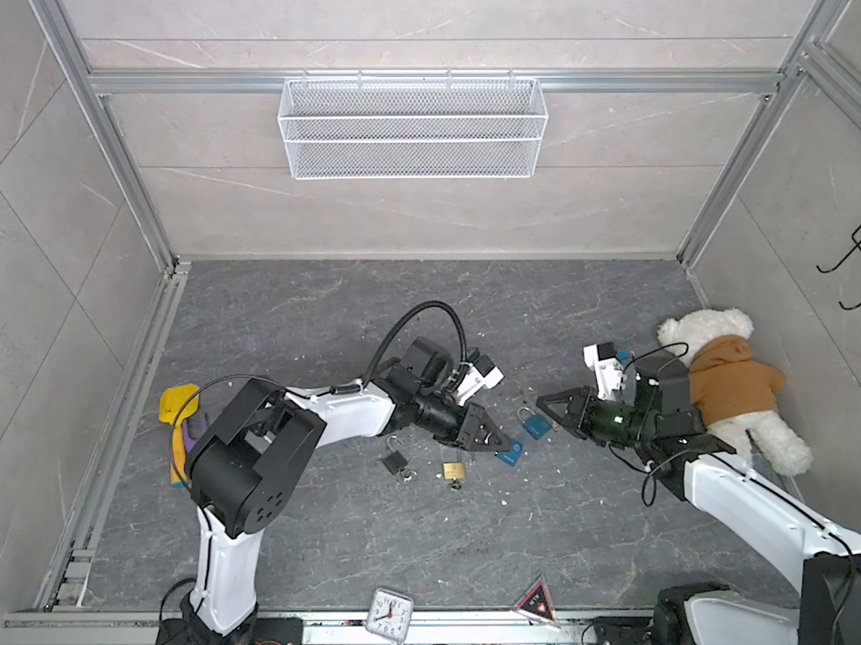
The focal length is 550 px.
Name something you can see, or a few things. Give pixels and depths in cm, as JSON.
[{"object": "brass yellow padlock", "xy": [453, 471], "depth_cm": 91.1}, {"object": "black padlock with key", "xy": [396, 463], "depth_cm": 91.7}]
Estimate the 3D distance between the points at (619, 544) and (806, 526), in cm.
40.1
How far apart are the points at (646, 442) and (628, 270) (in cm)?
62.9
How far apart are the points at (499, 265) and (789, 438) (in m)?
0.62
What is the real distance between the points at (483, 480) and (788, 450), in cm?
50.7
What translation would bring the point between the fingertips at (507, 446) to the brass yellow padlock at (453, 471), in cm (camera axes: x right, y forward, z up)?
-7.8, 6.3, -5.7
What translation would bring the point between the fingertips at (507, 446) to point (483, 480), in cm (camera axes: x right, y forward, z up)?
-2.9, 5.9, -7.2
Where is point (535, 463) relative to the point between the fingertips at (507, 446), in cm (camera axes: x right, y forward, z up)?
6.4, 8.1, -5.0
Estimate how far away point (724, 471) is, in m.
0.58
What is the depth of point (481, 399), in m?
1.01
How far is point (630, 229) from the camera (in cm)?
121.5
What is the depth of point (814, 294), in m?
0.92
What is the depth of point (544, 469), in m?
0.92
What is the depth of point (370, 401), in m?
0.67
